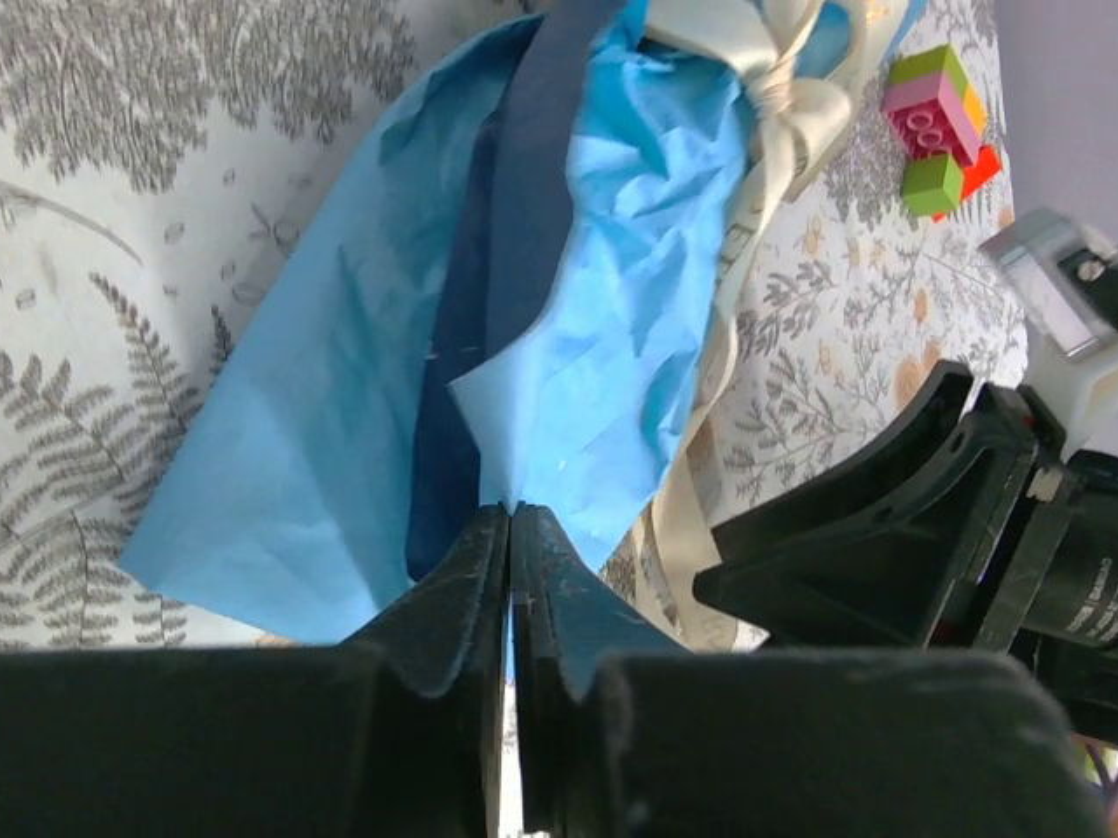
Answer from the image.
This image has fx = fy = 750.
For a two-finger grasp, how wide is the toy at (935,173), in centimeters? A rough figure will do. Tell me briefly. For the toy at (935,173), the width is 4 centimeters.
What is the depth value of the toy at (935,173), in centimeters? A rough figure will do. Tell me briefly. The estimated depth of the toy at (935,173) from the camera is 45 centimeters.
